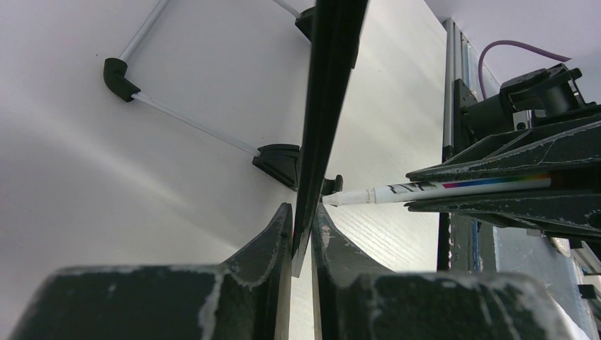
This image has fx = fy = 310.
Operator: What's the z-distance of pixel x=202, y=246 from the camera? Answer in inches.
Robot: 6.9 in
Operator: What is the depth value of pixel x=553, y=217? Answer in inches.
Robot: 5.7 in
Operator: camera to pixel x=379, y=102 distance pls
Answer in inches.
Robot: 13.9 in
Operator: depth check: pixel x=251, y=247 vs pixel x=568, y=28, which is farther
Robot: pixel x=568, y=28
